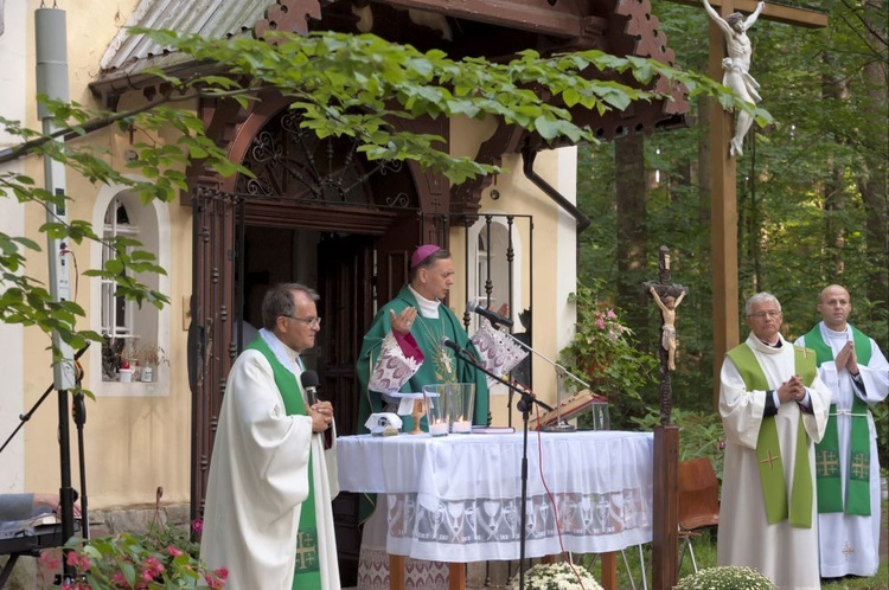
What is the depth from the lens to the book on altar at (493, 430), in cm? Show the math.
Edge pixels: (471, 429), (515, 429)
True span parallel to the image plane: about 25.9 cm
Apparent span = 515 - 471 = 44 px
Focal length: about 2310 px
Depth = focal length * true span / apparent span = 2310 * 25.9 / 44 = 1359.8 cm
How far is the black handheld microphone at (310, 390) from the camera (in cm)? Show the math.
Edge pixels: (306, 369), (315, 403)
True span parallel to the image plane: about 16.6 cm
Apparent span = sqrt((315 - 306)^2 + (403 - 369)^2) = 35 px
Depth = focal length * true span / apparent span = 2310 * 16.6 / 35 = 1095.6 cm
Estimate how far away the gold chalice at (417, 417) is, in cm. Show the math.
Edge pixels: (421, 396), (417, 434)
True span parallel to the image plane: about 22.3 cm
Apparent span = sqrt((421 - 417)^2 + (434 - 396)^2) = 38 px
Depth = focal length * true span / apparent span = 2310 * 22.3 / 38 = 1355.6 cm
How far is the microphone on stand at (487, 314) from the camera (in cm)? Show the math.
Edge pixels: (466, 304), (512, 325)
True span parallel to the image plane: about 28.5 cm
Apparent span = sqrt((512 - 466)^2 + (325 - 304)^2) = 51 px
Depth = focal length * true span / apparent span = 2310 * 28.5 / 51 = 1290.9 cm
